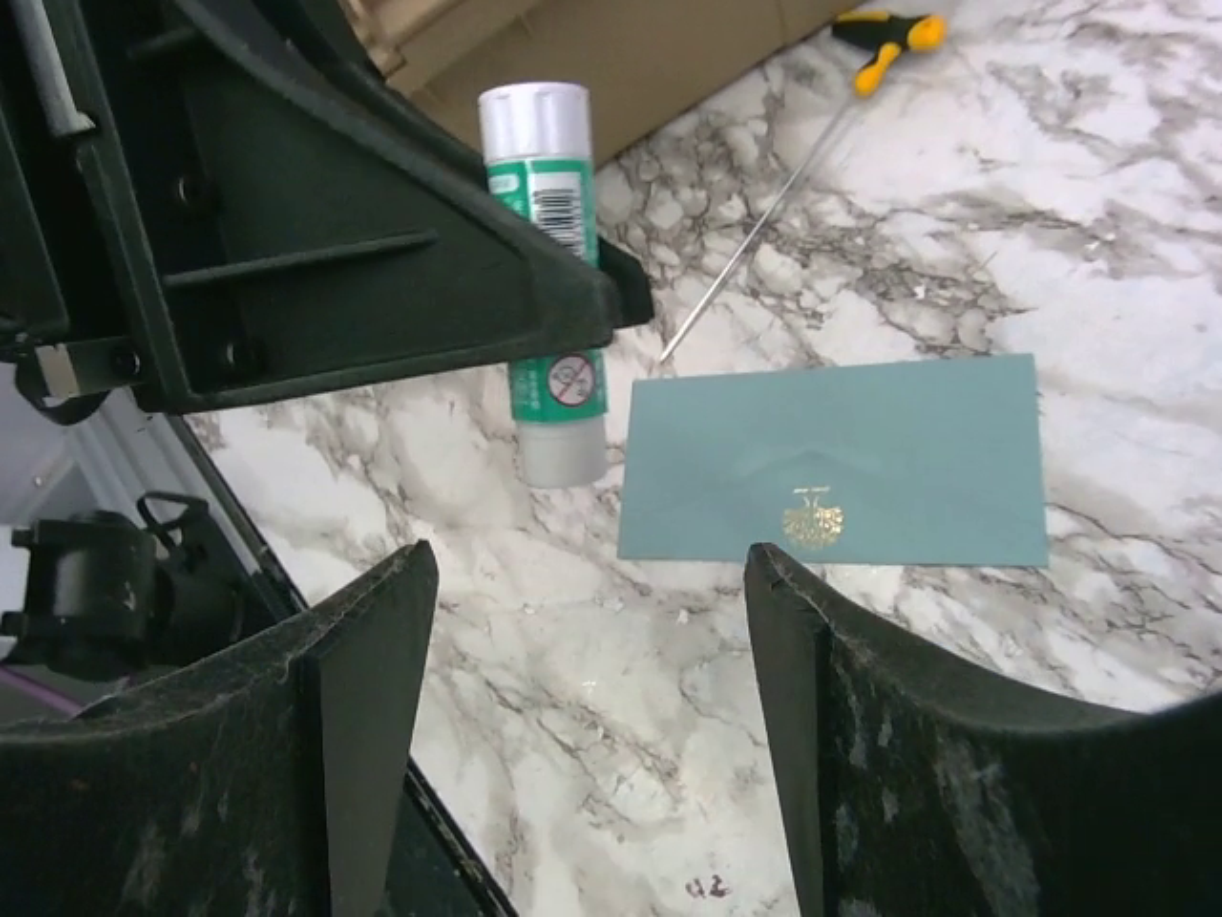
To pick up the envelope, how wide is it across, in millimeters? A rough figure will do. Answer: Approximately 109 millimeters
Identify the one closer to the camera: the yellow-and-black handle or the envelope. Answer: The envelope
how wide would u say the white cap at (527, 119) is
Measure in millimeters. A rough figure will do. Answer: Approximately 13 millimeters
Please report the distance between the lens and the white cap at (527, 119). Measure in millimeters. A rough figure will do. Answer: Approximately 129 millimeters
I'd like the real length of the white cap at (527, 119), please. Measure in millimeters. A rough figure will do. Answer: Approximately 19 millimeters
